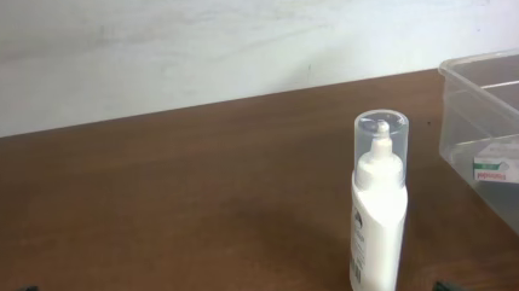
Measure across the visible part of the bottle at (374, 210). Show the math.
True size ≈ 3.0 cm
Edges: (352, 210), (406, 211)
Size in the image = √((406 − 352)² + (211 − 210)²) = 54 px
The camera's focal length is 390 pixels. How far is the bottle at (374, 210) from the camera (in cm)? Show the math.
Distance = focal length × true size ÷ size in the image = 390 × 3.0 ÷ 54 = 21.7 cm
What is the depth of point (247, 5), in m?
0.556
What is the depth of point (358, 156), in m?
0.235
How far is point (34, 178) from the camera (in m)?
0.503
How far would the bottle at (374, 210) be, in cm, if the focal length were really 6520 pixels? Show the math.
Distance = focal length × true size ÷ size in the image = 6520 × 3.0 ÷ 54 = 362.2 cm
